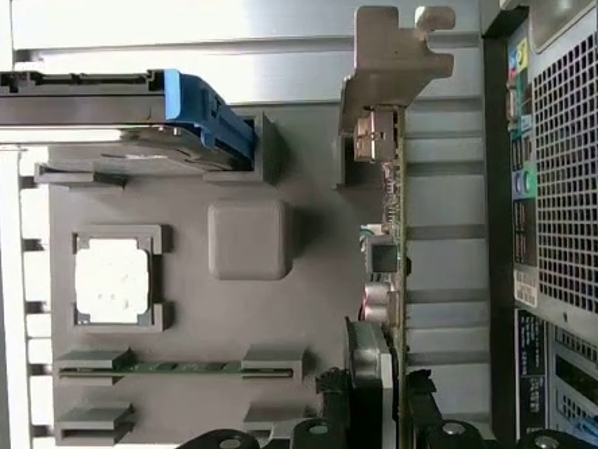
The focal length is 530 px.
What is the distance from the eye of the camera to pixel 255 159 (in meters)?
0.29

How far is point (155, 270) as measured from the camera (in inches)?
13.16

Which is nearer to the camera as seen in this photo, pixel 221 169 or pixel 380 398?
pixel 380 398

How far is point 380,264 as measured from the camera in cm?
15.4

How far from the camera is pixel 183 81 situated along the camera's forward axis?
0.568 feet

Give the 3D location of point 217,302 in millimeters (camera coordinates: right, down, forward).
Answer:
(-50, 48, 334)

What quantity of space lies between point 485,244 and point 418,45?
22.7 cm

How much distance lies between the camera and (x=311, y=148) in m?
0.33

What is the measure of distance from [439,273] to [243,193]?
0.13 metres

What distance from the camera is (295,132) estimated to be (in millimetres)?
332

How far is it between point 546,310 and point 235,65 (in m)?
0.23

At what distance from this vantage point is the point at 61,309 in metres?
0.34

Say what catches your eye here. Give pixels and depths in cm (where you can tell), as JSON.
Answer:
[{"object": "gpu", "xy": [392, 189]}, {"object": "open computer case", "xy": [591, 170], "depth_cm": 20.2}, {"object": "grey holder", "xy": [248, 306], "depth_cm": 33.3}]

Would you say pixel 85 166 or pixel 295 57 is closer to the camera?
pixel 85 166

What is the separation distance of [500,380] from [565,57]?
187mm

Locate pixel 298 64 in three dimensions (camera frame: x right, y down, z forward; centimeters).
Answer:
(0.0, -10.0, 33.4)

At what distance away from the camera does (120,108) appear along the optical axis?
0.603 feet

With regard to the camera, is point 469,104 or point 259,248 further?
point 469,104
